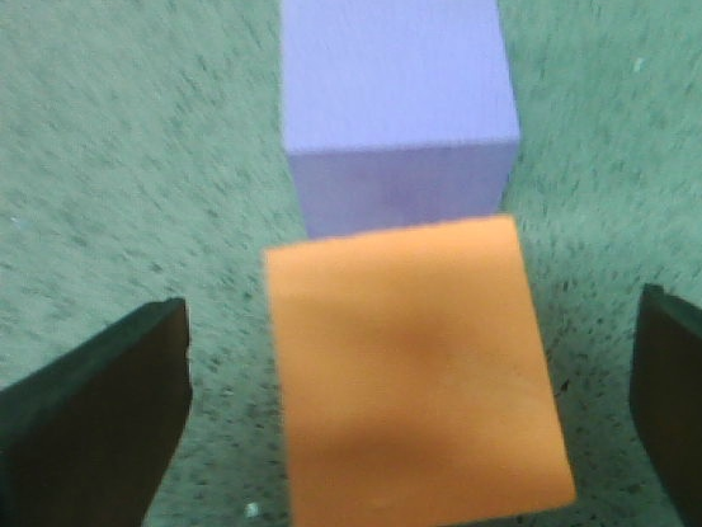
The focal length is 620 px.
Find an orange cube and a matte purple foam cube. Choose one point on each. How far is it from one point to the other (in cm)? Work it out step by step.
Orange cube: at (422, 418), depth ≈ 12.7 cm
Matte purple foam cube: at (399, 111), depth ≈ 16.0 cm
Offset across the image ≈ 6.7 cm
Depth offset = 16.0 - 12.7 = 3.3 cm
Distance = √(offset across the image² + depth offset²) = √(6.7² + 3.3²) = 7.5 cm
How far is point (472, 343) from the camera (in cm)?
13.4
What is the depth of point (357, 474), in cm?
12.3
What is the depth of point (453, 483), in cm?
12.2
